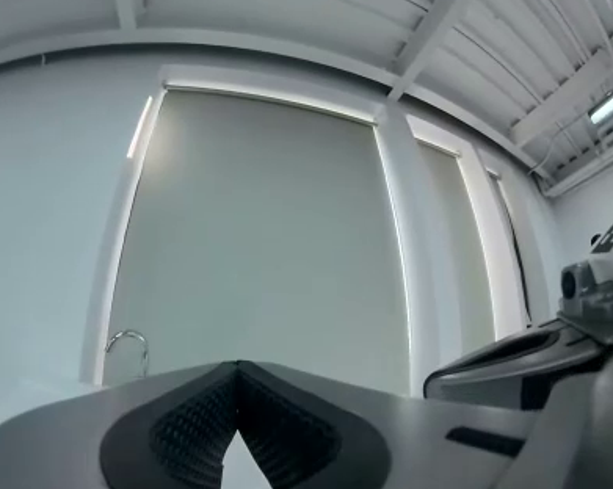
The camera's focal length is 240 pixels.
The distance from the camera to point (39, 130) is 66 cm.
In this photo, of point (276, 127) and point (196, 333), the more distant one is point (276, 127).
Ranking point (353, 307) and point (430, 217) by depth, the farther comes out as point (430, 217).
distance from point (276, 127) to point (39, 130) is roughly 139 cm
